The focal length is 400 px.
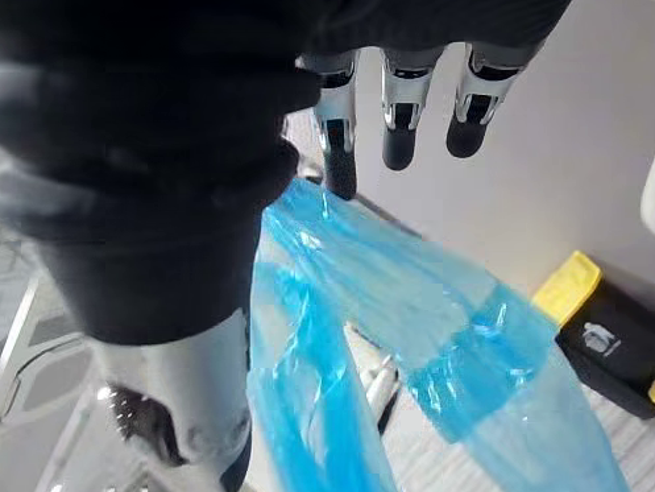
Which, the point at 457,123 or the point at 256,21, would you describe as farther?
the point at 457,123

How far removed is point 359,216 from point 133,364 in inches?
2.80

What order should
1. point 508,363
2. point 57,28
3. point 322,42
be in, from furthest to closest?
1. point 508,363
2. point 322,42
3. point 57,28

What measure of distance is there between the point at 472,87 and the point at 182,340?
9.4cm

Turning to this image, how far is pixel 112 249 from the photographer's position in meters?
0.045

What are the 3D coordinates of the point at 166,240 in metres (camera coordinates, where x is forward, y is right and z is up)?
(0.047, -0.018, 0.001)

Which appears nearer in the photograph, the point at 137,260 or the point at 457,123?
the point at 137,260

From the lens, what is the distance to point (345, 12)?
0.057m

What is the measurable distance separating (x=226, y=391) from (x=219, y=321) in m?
0.013

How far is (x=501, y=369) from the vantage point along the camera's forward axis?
0.146 metres

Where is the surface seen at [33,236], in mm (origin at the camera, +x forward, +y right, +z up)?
(44, -31, 1)

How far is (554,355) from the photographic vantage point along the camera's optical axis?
0.152 m

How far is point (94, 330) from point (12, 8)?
0.037 m

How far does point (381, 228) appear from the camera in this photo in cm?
11.2

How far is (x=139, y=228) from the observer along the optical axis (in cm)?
4.4

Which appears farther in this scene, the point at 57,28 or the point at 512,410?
the point at 512,410

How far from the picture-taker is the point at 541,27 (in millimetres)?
70

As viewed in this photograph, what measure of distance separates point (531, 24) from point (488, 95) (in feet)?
0.146

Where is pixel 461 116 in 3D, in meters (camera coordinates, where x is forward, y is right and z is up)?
(0.152, 0.053, 0.051)

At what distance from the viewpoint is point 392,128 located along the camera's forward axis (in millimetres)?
184

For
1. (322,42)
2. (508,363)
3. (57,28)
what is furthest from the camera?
(508,363)

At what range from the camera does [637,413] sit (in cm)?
117.2
